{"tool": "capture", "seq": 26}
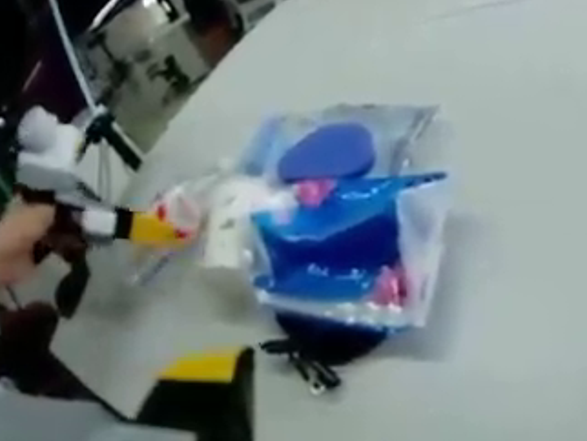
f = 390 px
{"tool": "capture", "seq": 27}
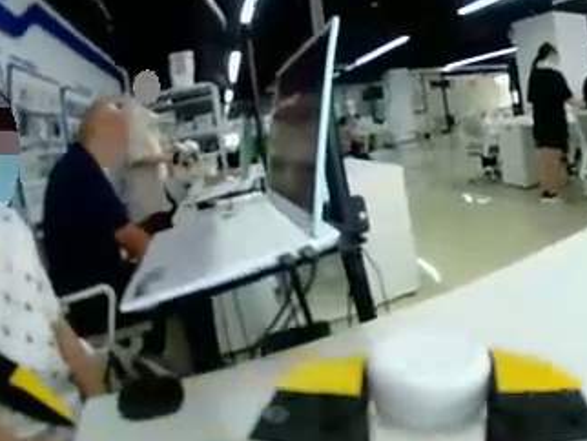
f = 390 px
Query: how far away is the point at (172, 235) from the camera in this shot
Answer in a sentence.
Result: The distance between the lens and the point at (172, 235) is 64.6 centimeters.
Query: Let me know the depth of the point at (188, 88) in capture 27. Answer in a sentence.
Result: The point at (188, 88) in capture 27 appears at a camera distance of 439.4 centimeters.
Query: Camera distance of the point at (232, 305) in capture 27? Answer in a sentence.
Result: The distance between the camera and the point at (232, 305) in capture 27 comes out to 177.5 centimeters.
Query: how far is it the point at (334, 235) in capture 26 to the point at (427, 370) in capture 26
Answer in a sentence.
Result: The direct distance between the point at (334, 235) in capture 26 and the point at (427, 370) in capture 26 works out to 9.7 centimeters.
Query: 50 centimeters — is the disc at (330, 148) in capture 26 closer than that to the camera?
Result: Yep.
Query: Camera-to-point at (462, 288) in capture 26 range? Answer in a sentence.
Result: From where the picture was taken, the point at (462, 288) in capture 26 is about 21.0 centimeters away.
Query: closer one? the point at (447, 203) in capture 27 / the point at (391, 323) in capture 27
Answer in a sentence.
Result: Depth-wise, of the point at (447, 203) in capture 27 and the point at (391, 323) in capture 27, the nearer is the point at (391, 323) in capture 27.
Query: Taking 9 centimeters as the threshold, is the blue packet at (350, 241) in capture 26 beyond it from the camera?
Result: Yep.
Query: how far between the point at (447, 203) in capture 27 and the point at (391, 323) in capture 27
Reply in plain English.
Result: Straight-line distance, the point at (447, 203) in capture 27 to the point at (391, 323) in capture 27: 367.2 centimeters.
